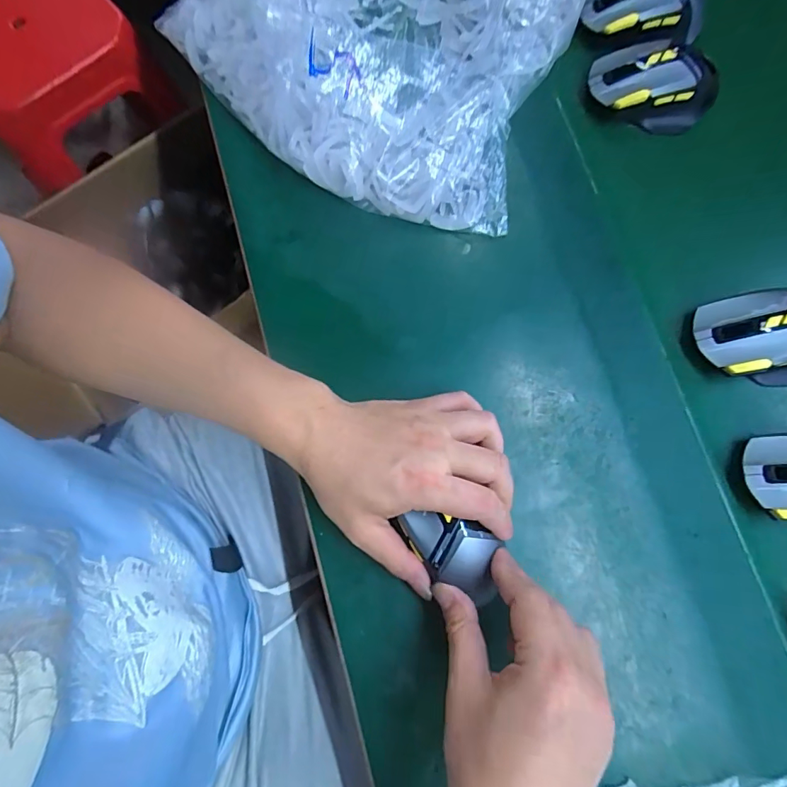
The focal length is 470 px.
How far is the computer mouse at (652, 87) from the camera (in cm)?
41.0
